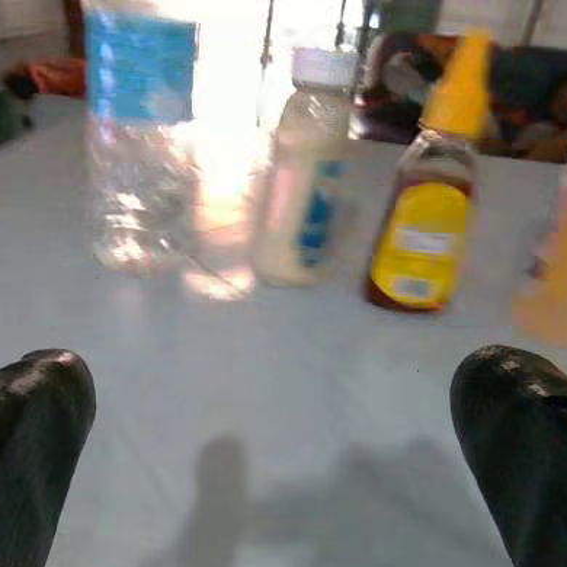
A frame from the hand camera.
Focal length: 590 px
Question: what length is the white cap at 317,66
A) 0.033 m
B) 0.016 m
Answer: A)

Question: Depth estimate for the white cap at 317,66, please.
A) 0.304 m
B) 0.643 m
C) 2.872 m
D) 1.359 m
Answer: A)

